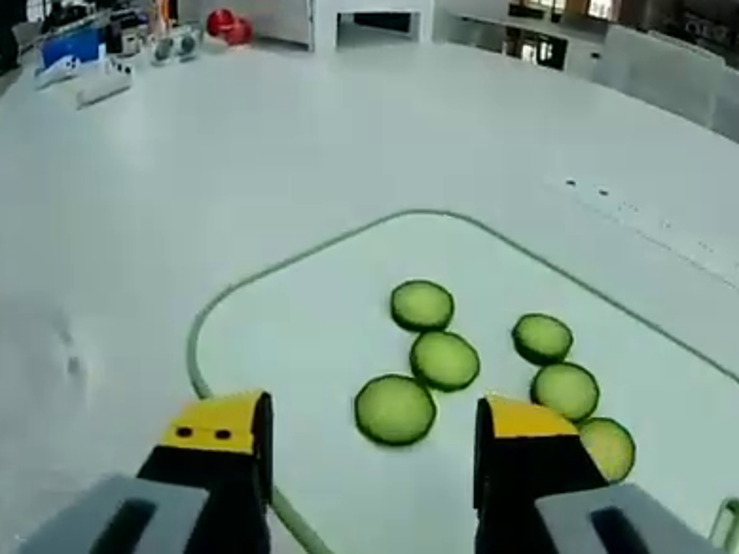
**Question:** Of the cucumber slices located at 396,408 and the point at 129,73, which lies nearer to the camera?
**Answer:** cucumber slices located at 396,408

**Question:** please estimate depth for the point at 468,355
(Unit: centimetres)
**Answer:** 18.1

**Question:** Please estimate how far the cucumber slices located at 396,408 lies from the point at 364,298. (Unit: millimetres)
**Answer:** 70

